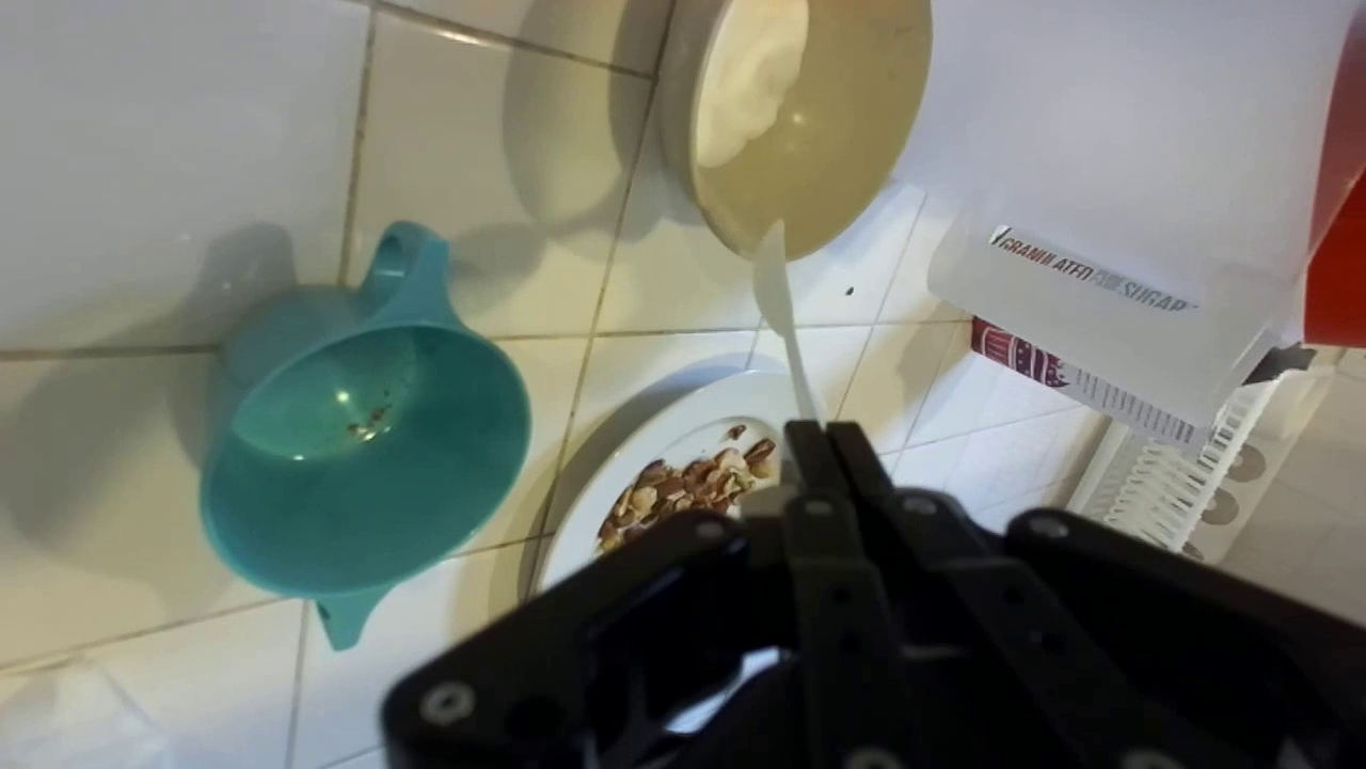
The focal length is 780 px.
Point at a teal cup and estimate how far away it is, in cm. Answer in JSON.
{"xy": [367, 398], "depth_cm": 28.5}
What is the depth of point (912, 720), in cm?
7.5
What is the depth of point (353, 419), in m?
0.285
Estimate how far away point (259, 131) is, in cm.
22.8
